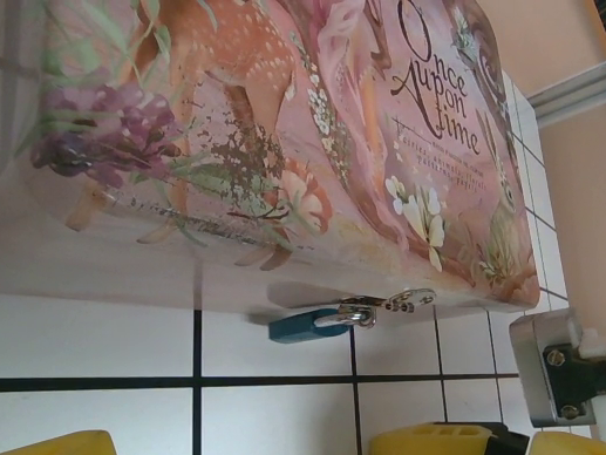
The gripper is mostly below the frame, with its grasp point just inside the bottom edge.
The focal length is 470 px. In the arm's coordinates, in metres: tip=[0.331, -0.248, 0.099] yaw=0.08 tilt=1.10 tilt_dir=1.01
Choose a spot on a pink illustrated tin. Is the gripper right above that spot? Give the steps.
Pink illustrated tin: at (294, 141)
Going straight down, the gripper lands at: (308, 452)
Offset right in the picture ≈ -0.007 m
Offset up in the picture ≈ 0.072 m
Picture right, in the arm's axes = (cos(yaw), sin(yaw)) = (cos(0.08), sin(0.08)) = (0.997, 0.080)
Picture up, in the arm's axes = (-sin(yaw), cos(yaw)) = (-0.080, 0.997)
Move = offset right × picture right + offset up × picture up = -0.007 × (0.997, 0.080) + 0.072 × (-0.080, 0.997) = (-0.013, 0.071) m
Target = tip + move = (0.331, -0.248) + (-0.013, 0.071) = (0.318, -0.177) m
Length of the move = √((-0.013)² + 0.071²) = 0.072 m
Lined up (within 0.02 m)? 0.072 ≥ 0.02, so no
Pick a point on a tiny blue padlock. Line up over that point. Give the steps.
Tiny blue padlock: at (304, 324)
Going straight down, the gripper lands at: (308, 452)
Offset right in the picture ≈ 0.057 m
Offset up in the picture ≈ 0.047 m
Picture right, in the arm's axes = (cos(yaw), sin(yaw)) = (cos(0.08), sin(0.08)) = (0.997, 0.080)
Picture up, in the arm's axes = (-sin(yaw), cos(yaw)) = (-0.080, 0.997)
Move = offset right × picture right + offset up × picture up = 0.057 × (0.997, 0.080) + 0.047 × (-0.080, 0.997) = (0.053, 0.051) m
Target = tip + move = (0.331, -0.248) + (0.053, 0.051) = (0.384, -0.197) m
Length of the move = √(0.053² + 0.051²) = 0.074 m
Already lined up (within 0.02 m)? 0.074 ≥ 0.02, so no
